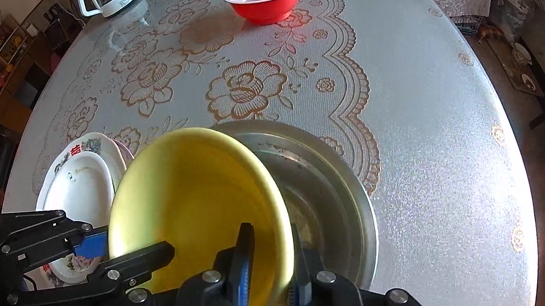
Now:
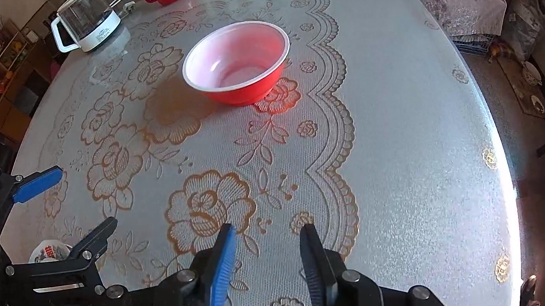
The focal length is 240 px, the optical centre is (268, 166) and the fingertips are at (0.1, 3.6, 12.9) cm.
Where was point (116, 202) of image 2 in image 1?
[154, 99]
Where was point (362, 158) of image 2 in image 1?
[364, 49]
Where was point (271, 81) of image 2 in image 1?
[290, 2]
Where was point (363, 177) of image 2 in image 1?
[367, 59]
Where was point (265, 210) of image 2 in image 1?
[295, 79]
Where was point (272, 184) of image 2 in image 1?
[298, 64]
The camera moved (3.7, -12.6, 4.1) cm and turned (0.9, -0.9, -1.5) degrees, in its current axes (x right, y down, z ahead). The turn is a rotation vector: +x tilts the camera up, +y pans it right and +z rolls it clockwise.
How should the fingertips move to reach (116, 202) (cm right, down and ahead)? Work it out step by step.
In image 1: (154, 99)
Lens distortion: too large to triangulate
Estimated depth ≈ 23.7 cm
Right of the camera ≈ -17.7 cm
Down from the camera ≈ 4.1 cm
Offset = (right, down, depth) - fingertips = (-17.7, 4.1, 23.7) - (0.1, 3.6, 12.9) = (-17.8, 0.5, 10.8) cm
Between the fingers? no
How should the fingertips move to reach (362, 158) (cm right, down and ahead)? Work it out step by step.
In image 1: (364, 49)
Lens distortion: too large to triangulate
Estimated depth ≈ 20.4 cm
Right of the camera ≈ 8.4 cm
Down from the camera ≈ -0.7 cm
Offset = (right, down, depth) - fingertips = (8.4, -0.7, 20.4) - (0.1, 3.6, 12.9) = (8.3, -4.3, 7.5) cm
Between the fingers? no
